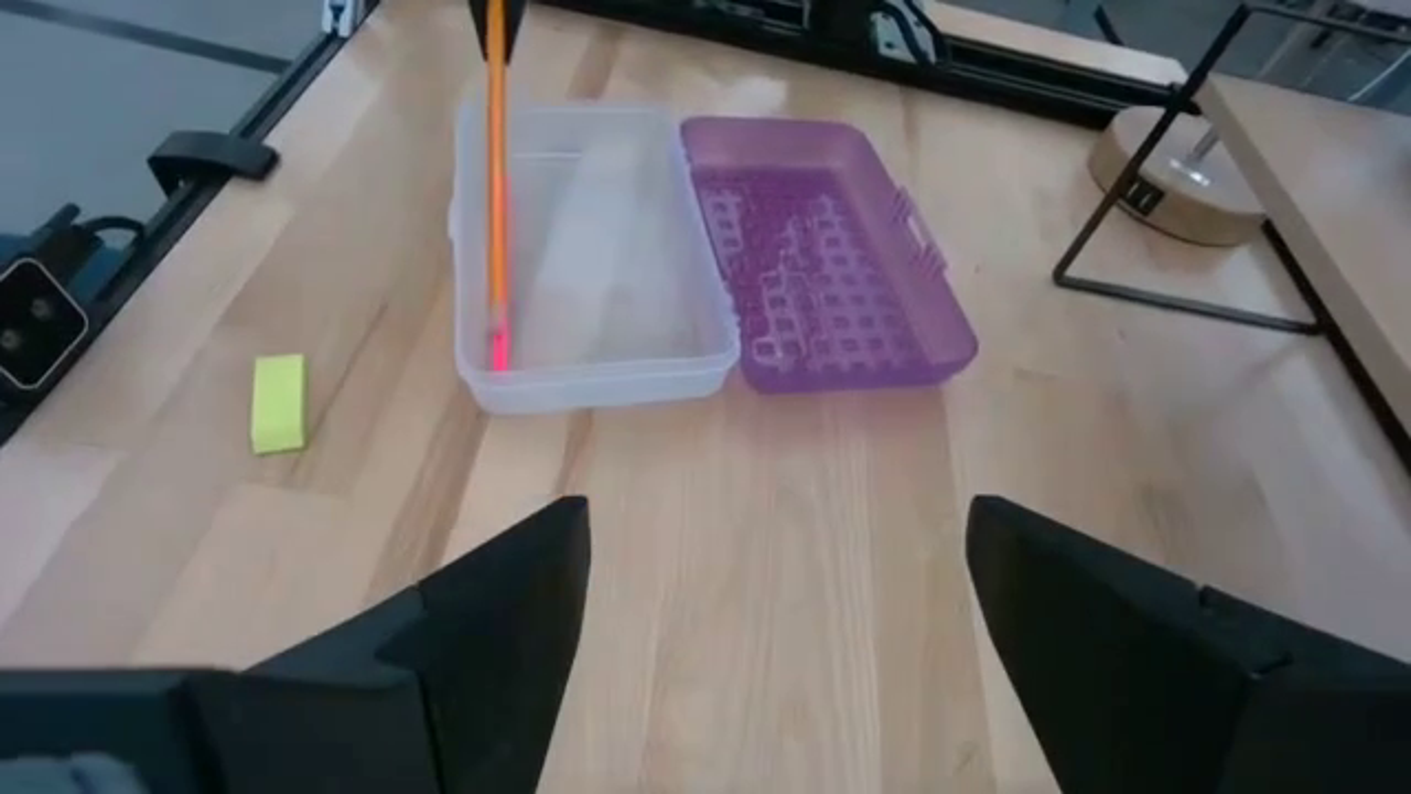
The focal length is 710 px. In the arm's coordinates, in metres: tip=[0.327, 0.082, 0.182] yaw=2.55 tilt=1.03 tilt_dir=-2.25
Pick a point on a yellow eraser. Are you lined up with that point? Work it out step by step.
Yellow eraser: pixel (276, 406)
Where the gripper would land, going straight down: (660, 772)
Offset right in the picture ≈ -0.178 m
Offset up in the picture ≈ 0.137 m
Picture right, in the arm's axes = (cos(yaw), sin(yaw)) = (cos(2.55), sin(2.55)) = (-0.830, 0.558)
Picture up, in the arm's axes = (-sin(yaw), cos(yaw)) = (-0.558, -0.830)
Move = offset right · picture right + offset up · picture up = -0.178 · (-0.830, 0.558) + 0.137 · (-0.558, -0.830) = (0.071, -0.213) m
Target = tip + move = (0.327, 0.082) + (0.071, -0.213) = (0.398, -0.131) m
Length of the move = √(0.071² + (-0.213)²) = 0.225 m
Lined up (within 0.02 m)? 0.225 ≥ 0.02, so no
